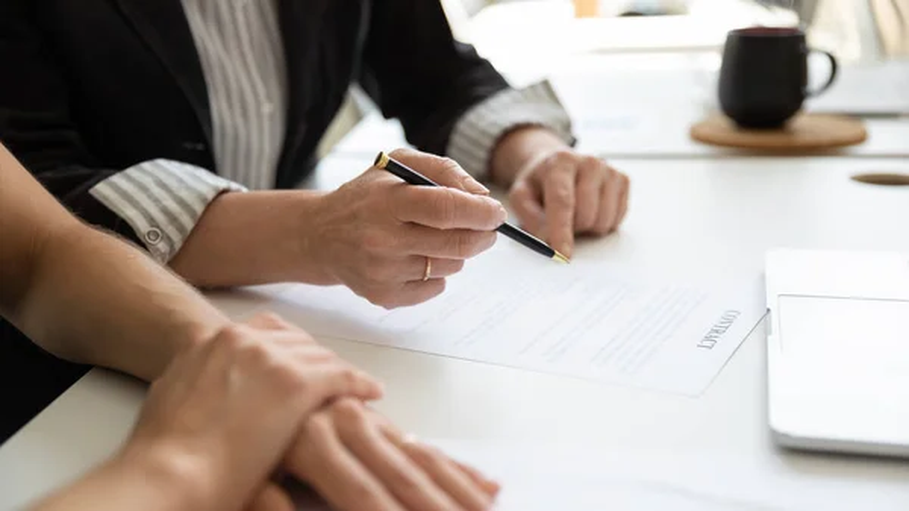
Give me the difference in range between the black coffee mug @ (767, 76) and the contract document @ (555, 322), the first being farther. (in mm) Answer: Estimated 424 mm.
Give me the difference in range between the wooden coaster @ (785, 135) and the striped shirt cuff @ (161, 200), the first being farther. (in mm) Answer: Estimated 346 mm.
Give me the difference in range between the spot at (543, 296) and the spot at (431, 429), the first being farther. (in mm) Answer: Estimated 164 mm.
